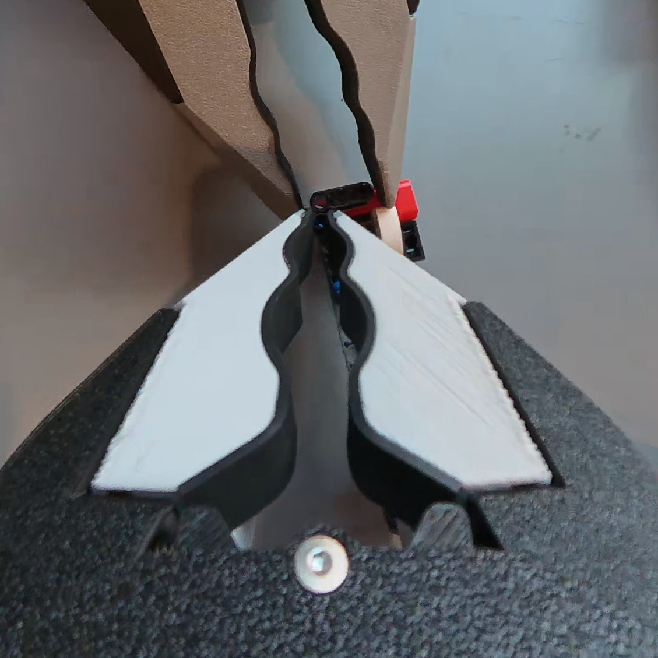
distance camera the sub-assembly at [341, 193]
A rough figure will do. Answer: ~7 inches
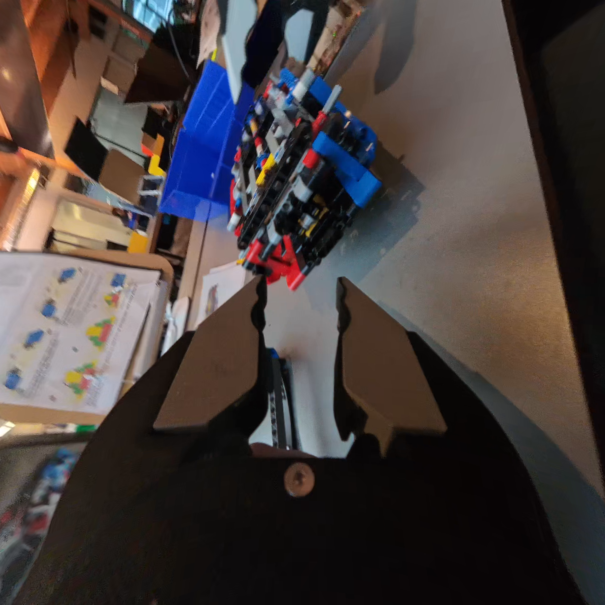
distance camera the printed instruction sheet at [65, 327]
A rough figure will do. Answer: ~19 inches
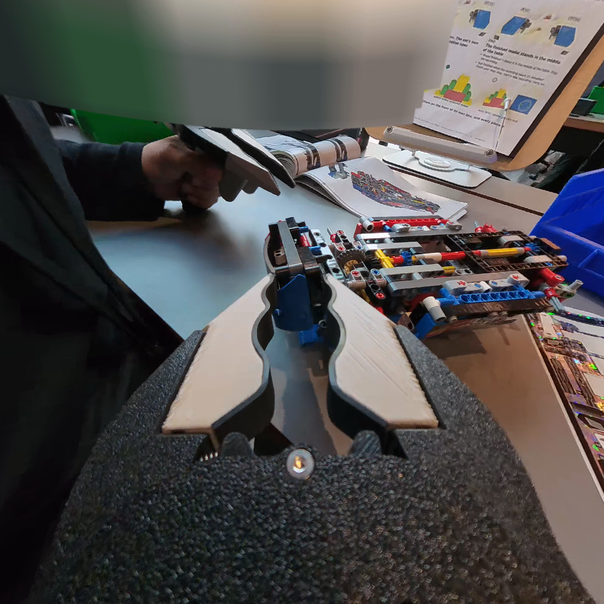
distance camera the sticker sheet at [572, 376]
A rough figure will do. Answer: ~8 inches
